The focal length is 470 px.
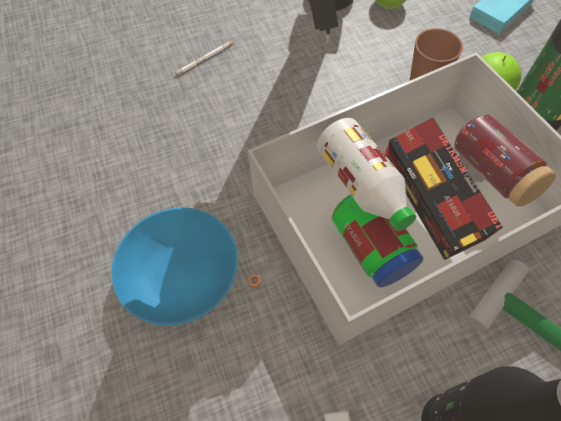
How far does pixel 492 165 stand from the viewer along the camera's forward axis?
2.063 ft

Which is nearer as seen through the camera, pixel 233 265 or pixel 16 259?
pixel 233 265

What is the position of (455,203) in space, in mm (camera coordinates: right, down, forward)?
(210, -8, 561)

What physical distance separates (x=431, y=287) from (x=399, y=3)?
58.0 cm

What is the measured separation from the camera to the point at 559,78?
66.9 centimetres

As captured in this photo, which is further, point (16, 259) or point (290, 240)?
point (16, 259)

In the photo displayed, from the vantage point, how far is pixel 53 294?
65.9 cm

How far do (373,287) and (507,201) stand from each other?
255 millimetres

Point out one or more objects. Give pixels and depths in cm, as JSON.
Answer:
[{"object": "hammer", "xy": [552, 333], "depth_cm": 59.7}, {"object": "box", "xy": [442, 190], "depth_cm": 56.7}, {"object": "bowl", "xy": [174, 266], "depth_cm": 67.1}, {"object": "cup", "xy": [434, 49], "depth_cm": 79.1}]

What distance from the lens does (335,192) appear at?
726mm

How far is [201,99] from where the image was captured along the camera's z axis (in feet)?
2.704

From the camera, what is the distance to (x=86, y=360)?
0.615 metres

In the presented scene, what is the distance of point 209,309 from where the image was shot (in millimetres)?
601

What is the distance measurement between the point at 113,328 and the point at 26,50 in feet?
1.945

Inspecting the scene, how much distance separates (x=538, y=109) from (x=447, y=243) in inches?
12.66

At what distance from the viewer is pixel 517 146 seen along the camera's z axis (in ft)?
2.035

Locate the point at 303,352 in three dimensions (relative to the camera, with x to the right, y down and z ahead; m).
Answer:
(0.030, 0.188, 0.614)
